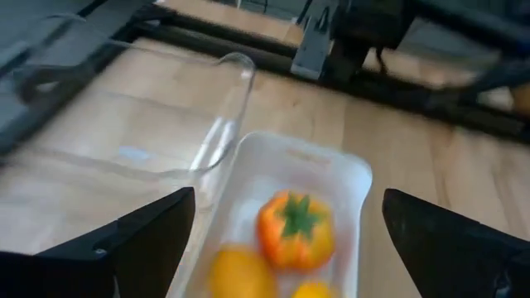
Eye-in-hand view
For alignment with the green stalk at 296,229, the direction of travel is right.
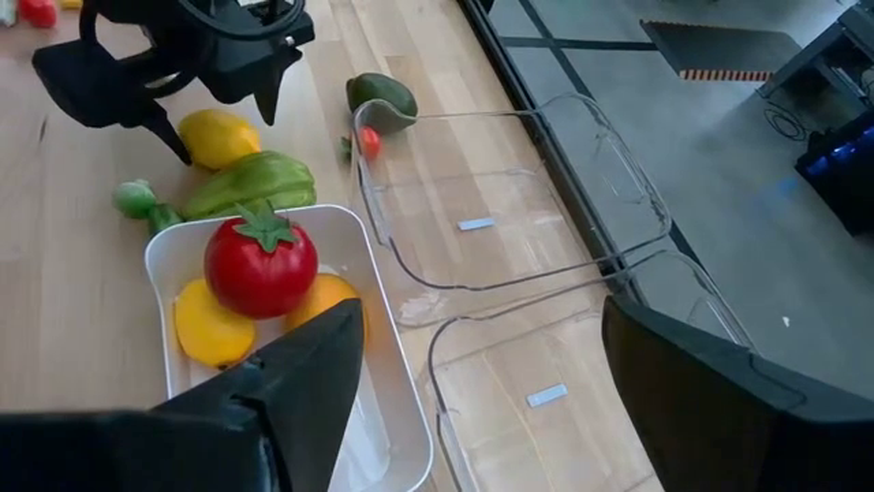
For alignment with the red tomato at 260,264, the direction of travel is left.
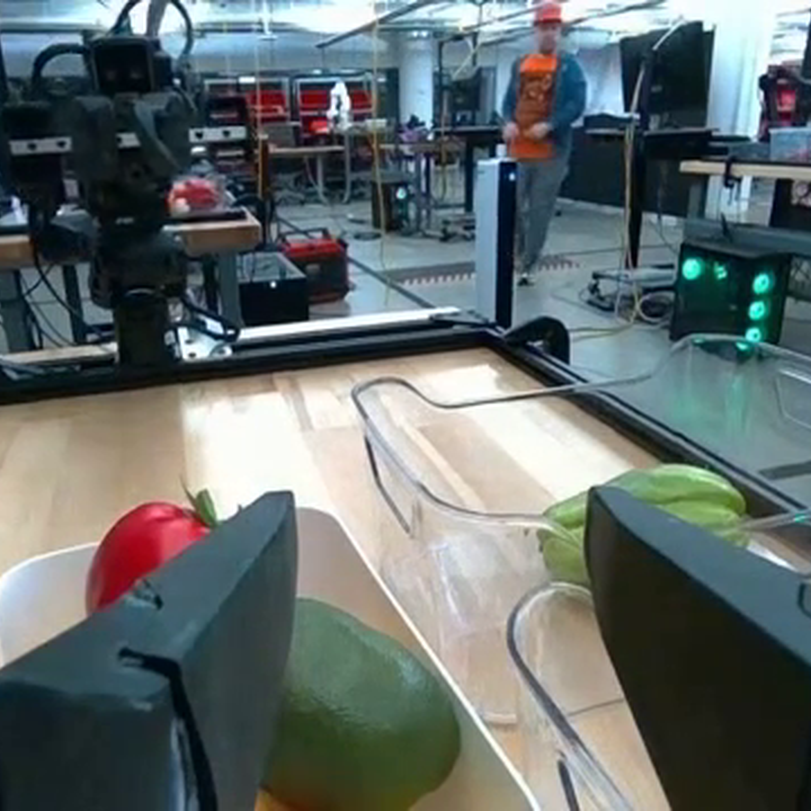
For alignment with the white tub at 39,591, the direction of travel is left.
